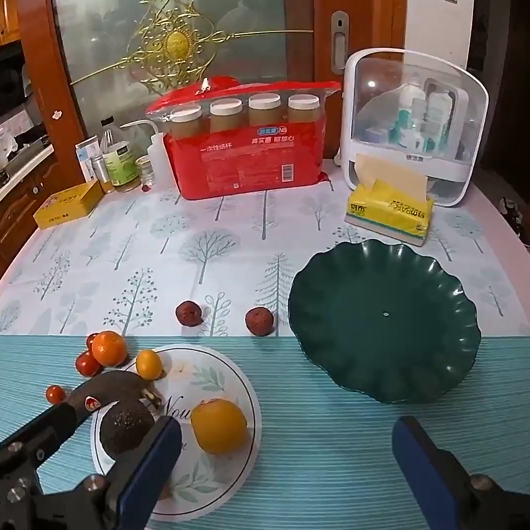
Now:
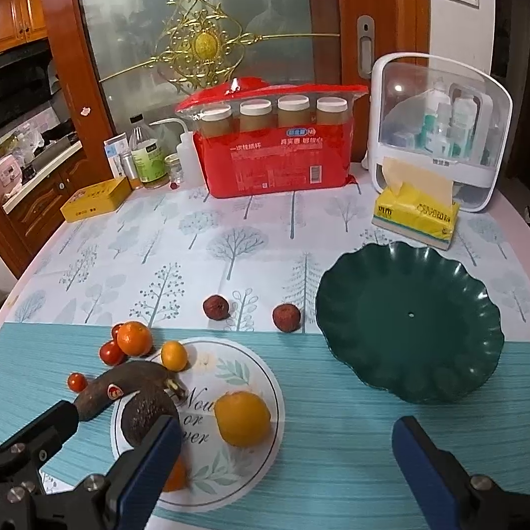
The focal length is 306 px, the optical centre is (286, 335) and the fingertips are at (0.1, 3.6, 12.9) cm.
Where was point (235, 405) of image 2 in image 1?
[212, 413]
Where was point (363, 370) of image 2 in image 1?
[338, 372]
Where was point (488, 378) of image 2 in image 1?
[466, 375]
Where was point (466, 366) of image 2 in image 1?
[443, 364]
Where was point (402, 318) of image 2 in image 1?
[377, 318]
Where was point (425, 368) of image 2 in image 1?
[401, 367]
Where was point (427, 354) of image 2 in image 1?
[403, 353]
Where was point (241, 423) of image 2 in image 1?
[218, 431]
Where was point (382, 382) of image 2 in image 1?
[357, 383]
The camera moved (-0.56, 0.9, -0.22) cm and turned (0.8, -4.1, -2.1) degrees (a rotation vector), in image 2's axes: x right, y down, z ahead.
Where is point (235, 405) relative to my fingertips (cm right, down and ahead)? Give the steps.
Match in image 1: (212, 413)
Lens distortion: too large to triangulate
Depth: about 26.2 cm
Right of the camera: about -4.5 cm
Down from the camera: about 6.2 cm
Offset = (right, down, depth) - fingertips = (-4.5, 6.2, 26.2) - (0.1, 3.6, 12.9) = (-4.6, 2.6, 13.3) cm
Is that point where the fingertips would close? no
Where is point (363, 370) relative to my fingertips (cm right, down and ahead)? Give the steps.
Match in image 1: (338, 372)
Lens distortion: small
Corrected for the turn = (338, 372) rotated by (-0.8, 4.1, 2.1) degrees = (359, 379)
Shift in y = 379 - 370 = 9 px, too small to triangulate
Depth: about 30.2 cm
Right of the camera: about 7.8 cm
Down from the camera: about 3.6 cm
Offset = (right, down, depth) - fingertips = (7.8, 3.6, 30.2) - (0.1, 3.6, 12.9) = (7.7, 0.0, 17.3) cm
Is that point where the fingertips would close? no
